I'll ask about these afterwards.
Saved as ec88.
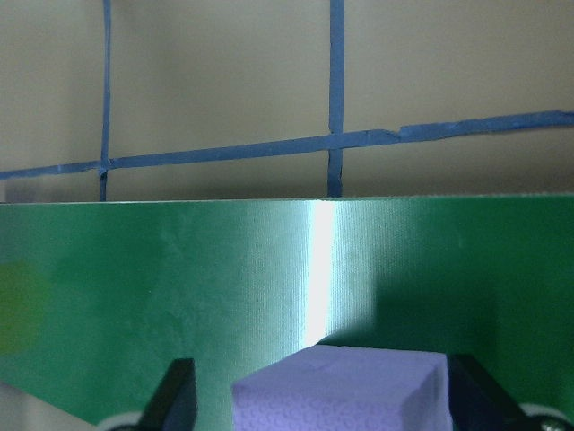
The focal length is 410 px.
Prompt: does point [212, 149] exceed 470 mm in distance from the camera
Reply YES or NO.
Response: NO

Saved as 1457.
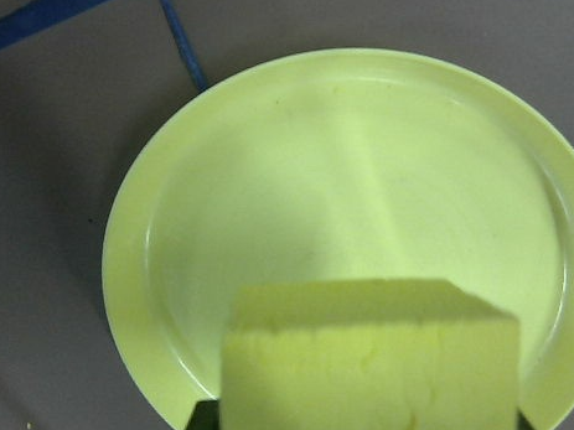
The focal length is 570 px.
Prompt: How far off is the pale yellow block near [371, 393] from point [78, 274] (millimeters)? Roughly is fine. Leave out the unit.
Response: 168

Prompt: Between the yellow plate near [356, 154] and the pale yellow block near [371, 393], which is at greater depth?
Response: yellow plate

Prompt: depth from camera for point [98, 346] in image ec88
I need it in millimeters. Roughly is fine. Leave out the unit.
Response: 276

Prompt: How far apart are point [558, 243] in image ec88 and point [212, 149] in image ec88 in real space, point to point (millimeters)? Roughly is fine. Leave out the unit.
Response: 245

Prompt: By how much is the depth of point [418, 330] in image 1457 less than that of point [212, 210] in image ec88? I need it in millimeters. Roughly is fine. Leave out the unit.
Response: 106

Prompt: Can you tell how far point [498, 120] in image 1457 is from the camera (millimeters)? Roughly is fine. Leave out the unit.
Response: 201

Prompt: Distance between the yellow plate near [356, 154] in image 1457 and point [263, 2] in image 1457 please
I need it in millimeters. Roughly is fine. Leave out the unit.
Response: 63

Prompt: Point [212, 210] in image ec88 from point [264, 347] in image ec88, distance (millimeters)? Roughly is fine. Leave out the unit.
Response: 76

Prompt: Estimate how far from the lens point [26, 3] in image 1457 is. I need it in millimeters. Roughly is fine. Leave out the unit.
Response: 211

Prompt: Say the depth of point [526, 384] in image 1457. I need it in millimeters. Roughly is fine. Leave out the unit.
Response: 234

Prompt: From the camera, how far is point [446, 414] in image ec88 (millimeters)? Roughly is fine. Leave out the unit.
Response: 156

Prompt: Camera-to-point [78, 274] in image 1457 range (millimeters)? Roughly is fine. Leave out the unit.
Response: 249

